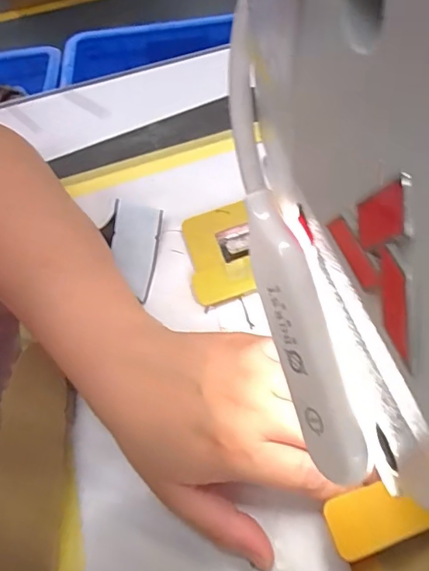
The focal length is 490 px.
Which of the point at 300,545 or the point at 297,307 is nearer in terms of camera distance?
the point at 297,307

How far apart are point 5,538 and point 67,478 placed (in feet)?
0.119

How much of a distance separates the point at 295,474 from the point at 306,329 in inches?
3.57

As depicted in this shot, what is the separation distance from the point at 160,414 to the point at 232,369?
4.0 cm

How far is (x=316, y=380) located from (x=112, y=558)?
0.162 meters

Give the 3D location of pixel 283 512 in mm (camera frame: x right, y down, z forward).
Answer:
(36, 113, 262)

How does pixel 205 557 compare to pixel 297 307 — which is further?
pixel 205 557

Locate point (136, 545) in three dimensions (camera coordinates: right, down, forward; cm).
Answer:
(-3.7, 12.8, 26.9)

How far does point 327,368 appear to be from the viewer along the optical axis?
171 millimetres

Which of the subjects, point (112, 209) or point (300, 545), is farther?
point (112, 209)

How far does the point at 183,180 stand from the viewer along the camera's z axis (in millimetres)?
378

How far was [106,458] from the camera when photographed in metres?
0.290

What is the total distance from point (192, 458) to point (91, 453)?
0.077 m

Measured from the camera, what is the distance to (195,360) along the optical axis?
0.838 ft

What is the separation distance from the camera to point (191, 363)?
0.837ft

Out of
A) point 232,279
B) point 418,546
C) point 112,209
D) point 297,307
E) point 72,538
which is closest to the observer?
point 297,307

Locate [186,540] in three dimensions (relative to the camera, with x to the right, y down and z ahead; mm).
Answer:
(-13, 126, 267)

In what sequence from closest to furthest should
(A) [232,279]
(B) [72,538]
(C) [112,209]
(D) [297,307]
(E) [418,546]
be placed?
1. (D) [297,307]
2. (E) [418,546]
3. (B) [72,538]
4. (A) [232,279]
5. (C) [112,209]

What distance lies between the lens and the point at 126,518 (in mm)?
275

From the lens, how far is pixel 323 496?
0.771 feet

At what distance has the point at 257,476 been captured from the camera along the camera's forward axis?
234 millimetres

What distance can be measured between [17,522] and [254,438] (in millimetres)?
131

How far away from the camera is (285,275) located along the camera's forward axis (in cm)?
17.5
